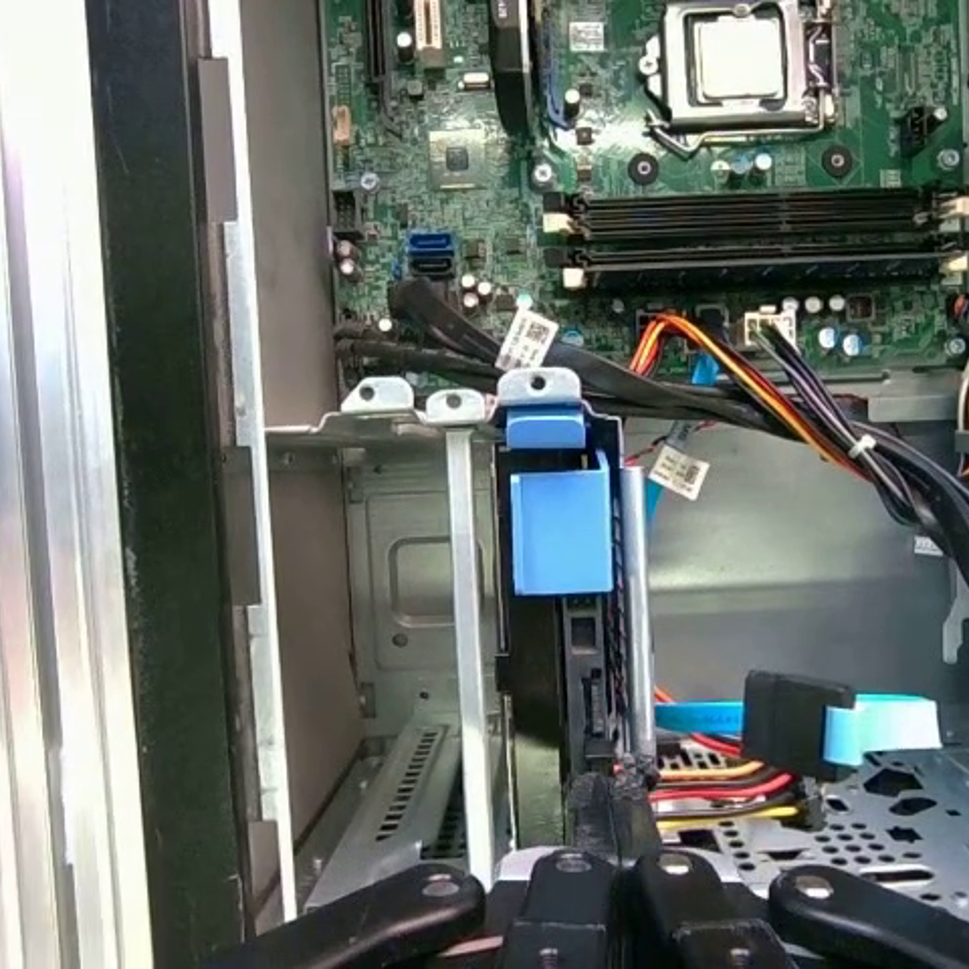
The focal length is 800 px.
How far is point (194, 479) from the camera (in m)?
0.152
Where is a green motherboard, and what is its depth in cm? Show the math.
Position in the image: (426, 160)
Endpoints: (332, 186), (959, 186)
Span in pixels = 959 − 332 = 627 px
Actual span ≈ 24.0 cm
Distance from the camera = focal length × actual span ÷ span in pixels = 800 × 24.0 ÷ 627 = 30.6 cm
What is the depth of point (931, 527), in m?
0.247
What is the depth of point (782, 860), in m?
0.235
